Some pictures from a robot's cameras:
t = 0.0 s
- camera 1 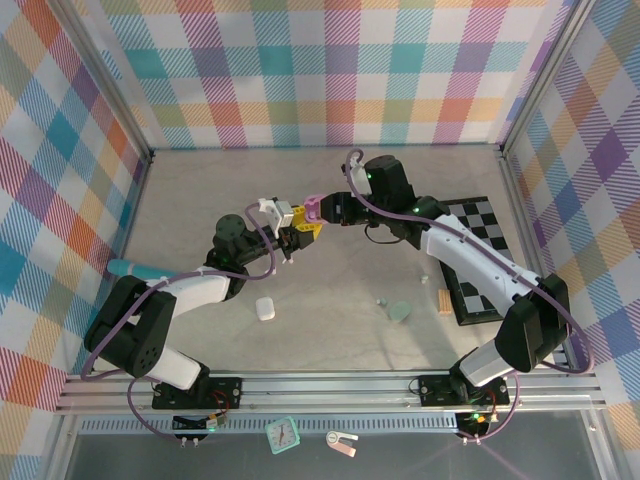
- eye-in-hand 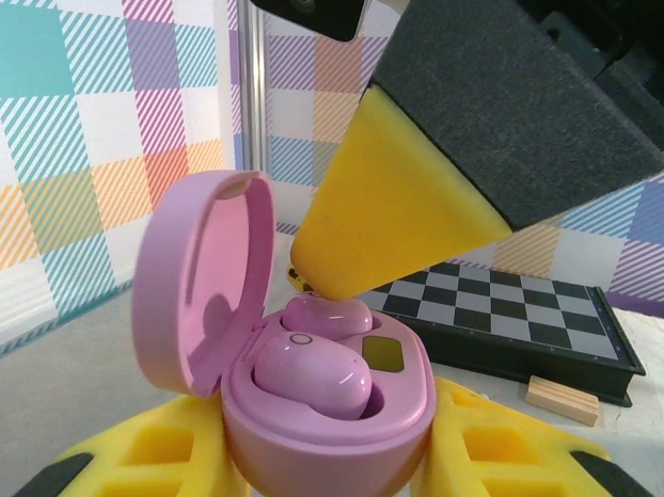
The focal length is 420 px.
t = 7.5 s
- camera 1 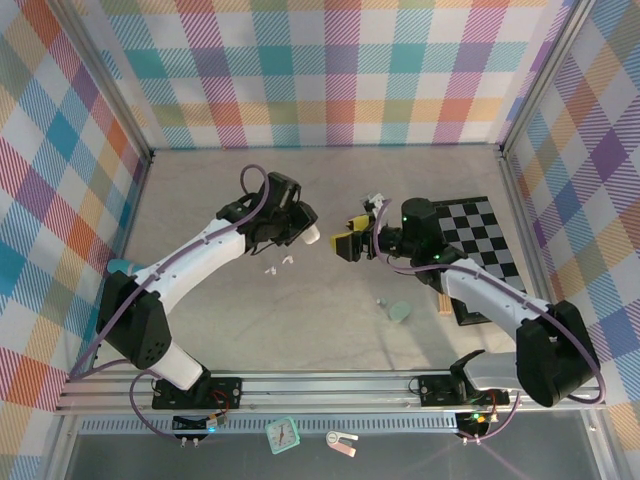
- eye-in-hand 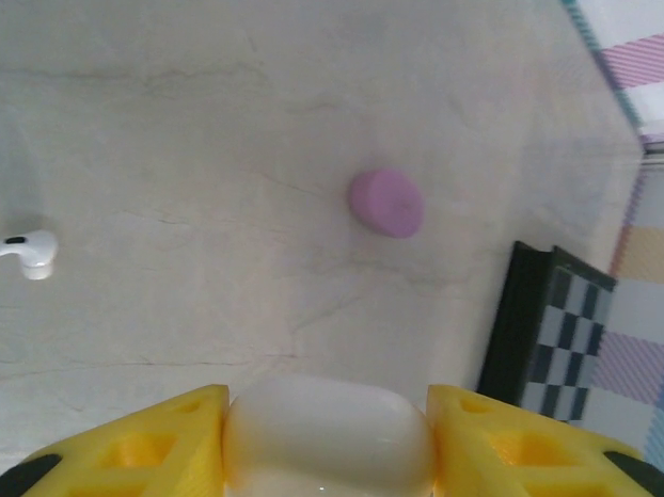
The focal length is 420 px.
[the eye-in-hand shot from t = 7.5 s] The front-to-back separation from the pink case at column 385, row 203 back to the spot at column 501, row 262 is 14 cm.
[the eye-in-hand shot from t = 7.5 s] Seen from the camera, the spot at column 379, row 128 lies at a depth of 31 cm.
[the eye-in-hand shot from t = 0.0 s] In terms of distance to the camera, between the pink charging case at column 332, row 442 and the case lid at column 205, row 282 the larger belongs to the case lid.
